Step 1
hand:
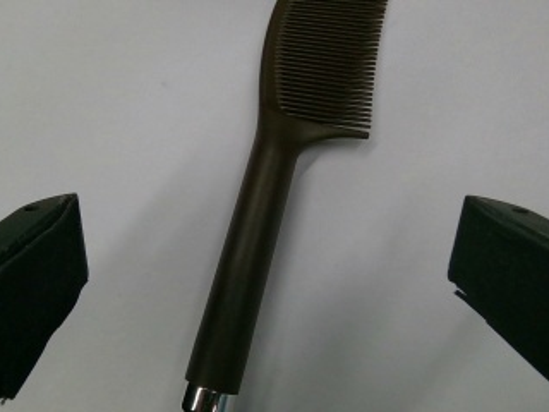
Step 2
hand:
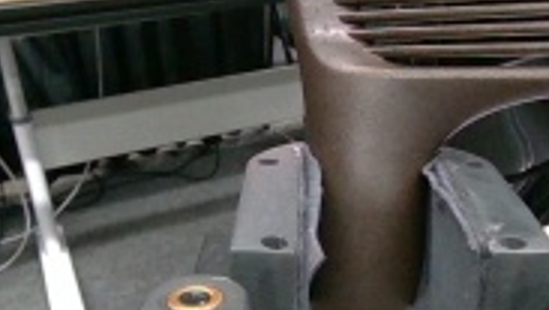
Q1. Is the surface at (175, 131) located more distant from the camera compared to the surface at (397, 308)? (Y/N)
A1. Y

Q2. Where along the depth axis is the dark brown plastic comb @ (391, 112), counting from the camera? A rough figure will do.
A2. 9 cm

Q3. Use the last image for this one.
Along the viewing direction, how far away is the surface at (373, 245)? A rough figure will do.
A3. 10 cm

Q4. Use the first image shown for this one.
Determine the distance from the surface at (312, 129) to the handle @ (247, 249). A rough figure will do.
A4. 6 cm

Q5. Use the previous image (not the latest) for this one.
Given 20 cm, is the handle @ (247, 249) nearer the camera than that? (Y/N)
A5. Y

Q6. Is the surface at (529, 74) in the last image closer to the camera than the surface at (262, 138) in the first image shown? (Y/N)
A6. Y

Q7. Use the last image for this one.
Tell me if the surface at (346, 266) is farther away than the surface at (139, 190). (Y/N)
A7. N

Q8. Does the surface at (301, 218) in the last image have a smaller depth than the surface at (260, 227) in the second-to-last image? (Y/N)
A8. Y

